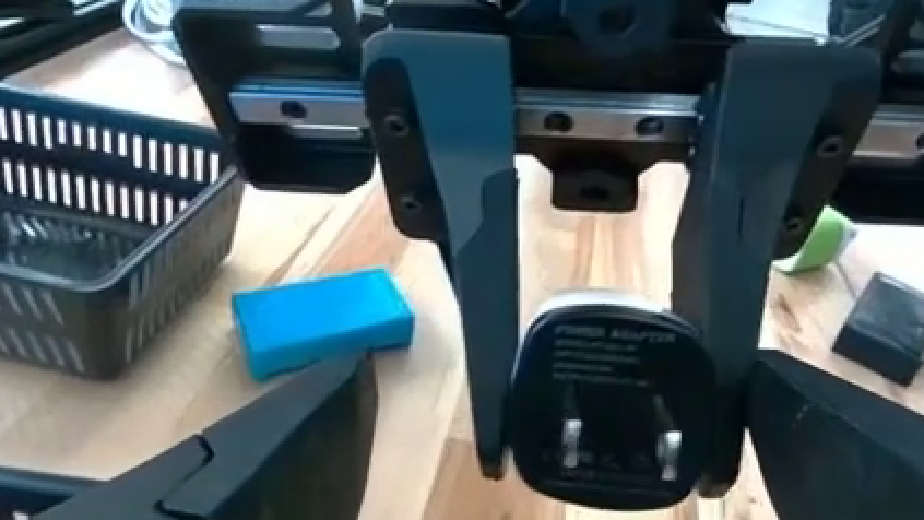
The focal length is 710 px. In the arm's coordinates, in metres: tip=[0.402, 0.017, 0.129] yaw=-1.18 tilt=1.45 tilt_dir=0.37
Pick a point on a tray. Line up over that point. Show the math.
Tray: at (20, 213)
Spot straight below the gripper: (568, 393)
Error right in the picture ≈ -0.212 m
Error up in the picture ≈ 0.201 m
Picture right, in the arm's axes = (cos(yaw), sin(yaw)) = (cos(-1.18), sin(-1.18)) = (0.381, -0.925)
Picture up, in the arm's axes = (-sin(yaw), cos(yaw)) = (0.925, 0.381)
Move = error right × picture right + error up × picture up = -0.212 × (0.381, -0.925) + 0.201 × (0.925, 0.381) = (0.105, 0.273) m
Goal = tip + move = (0.402, 0.017) + (0.105, 0.273) = (0.507, 0.290) m
Length of the move = √(0.105² + 0.273²) = 0.292 m
Lined up to begin with (within 0.02 m)? 0.292 ≥ 0.02, so no
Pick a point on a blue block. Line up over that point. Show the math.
Blue block: at (315, 320)
Spot straight below the gripper: (568, 393)
Error right in the picture ≈ -0.068 m
Error up in the picture ≈ 0.139 m
Picture right, in the arm's axes = (cos(yaw), sin(yaw)) = (cos(-1.18), sin(-1.18)) = (0.381, -0.925)
Picture up, in the arm's axes = (-sin(yaw), cos(yaw)) = (0.925, 0.381)
Move = error right × picture right + error up × picture up = -0.068 × (0.381, -0.925) + 0.139 × (0.925, 0.381) = (0.103, 0.116) m
Goal = tip + move = (0.402, 0.017) + (0.103, 0.116) = (0.505, 0.133) m
Length of the move = √(0.103² + 0.116²) = 0.155 m
Lined up to begin with (within 0.02 m)? 0.155 ≥ 0.02, so no
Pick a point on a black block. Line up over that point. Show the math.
Black block: at (894, 320)
Spot straight below the gripper: (568, 393)
Error right in the picture ≈ 0.184 m
Error up in the picture ≈ 0.188 m
Picture right, in the arm's axes = (cos(yaw), sin(yaw)) = (cos(-1.18), sin(-1.18)) = (0.381, -0.925)
Picture up, in the arm's axes = (-sin(yaw), cos(yaw)) = (0.925, 0.381)
Move = error right × picture right + error up × picture up = 0.184 × (0.381, -0.925) + 0.188 × (0.925, 0.381) = (0.244, -0.099) m
Goal = tip + move = (0.402, 0.017) + (0.244, -0.099) = (0.646, -0.082) m
Length of the move = √(0.244² + (-0.099)²) = 0.263 m
Lined up to begin with (within 0.02 m)? 0.263 ≥ 0.02, so no
